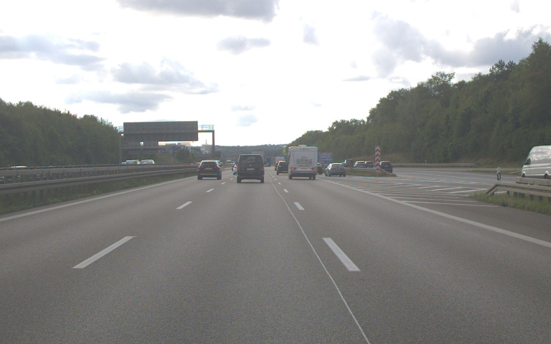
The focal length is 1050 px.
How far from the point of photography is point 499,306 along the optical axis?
11129 mm

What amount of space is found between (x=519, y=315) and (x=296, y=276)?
4015 mm

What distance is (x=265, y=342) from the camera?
8855 millimetres

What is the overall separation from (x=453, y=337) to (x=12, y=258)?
29.3 ft

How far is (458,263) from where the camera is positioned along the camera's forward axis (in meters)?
15.9

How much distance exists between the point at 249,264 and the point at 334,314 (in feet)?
16.1

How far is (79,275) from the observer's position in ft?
44.9

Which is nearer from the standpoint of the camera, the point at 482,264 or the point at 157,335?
the point at 157,335

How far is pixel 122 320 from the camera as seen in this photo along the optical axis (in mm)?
9969

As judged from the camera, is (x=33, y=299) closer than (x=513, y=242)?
Yes

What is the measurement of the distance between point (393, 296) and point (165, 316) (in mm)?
2887

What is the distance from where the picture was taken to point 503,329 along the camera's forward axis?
9.66m

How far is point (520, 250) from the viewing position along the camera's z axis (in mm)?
18231

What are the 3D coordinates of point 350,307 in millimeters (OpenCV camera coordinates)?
(765, 1386, 10793)

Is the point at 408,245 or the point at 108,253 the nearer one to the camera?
the point at 108,253

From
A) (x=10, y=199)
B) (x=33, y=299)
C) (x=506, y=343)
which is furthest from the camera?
(x=10, y=199)

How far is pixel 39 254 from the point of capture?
16.8 m

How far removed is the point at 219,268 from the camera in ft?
48.2

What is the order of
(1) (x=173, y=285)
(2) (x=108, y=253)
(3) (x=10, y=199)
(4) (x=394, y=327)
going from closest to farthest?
1. (4) (x=394, y=327)
2. (1) (x=173, y=285)
3. (2) (x=108, y=253)
4. (3) (x=10, y=199)

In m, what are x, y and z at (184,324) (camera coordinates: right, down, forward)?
(-0.85, 1.41, 9.75)

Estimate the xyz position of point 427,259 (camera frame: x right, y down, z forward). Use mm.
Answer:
(2371, 1353, 16368)

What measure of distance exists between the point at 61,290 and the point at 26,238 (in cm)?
803

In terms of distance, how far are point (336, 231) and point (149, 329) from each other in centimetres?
1297
